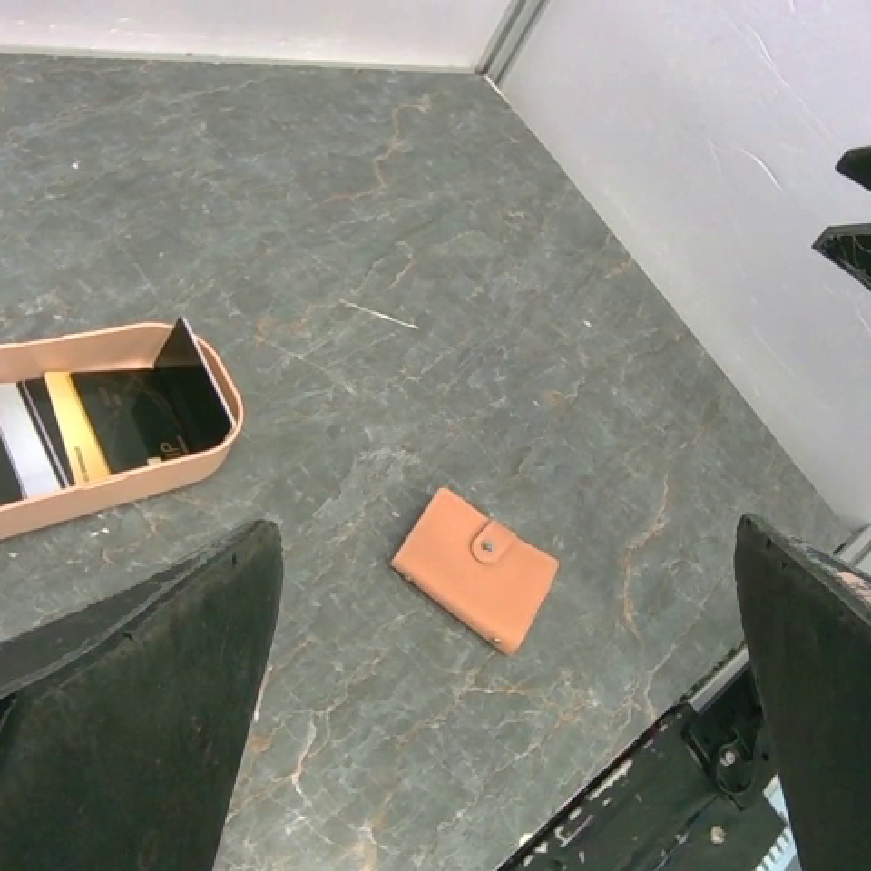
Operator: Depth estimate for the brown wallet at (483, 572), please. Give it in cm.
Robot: Around 54.7 cm.
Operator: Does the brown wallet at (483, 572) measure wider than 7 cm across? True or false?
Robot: True.
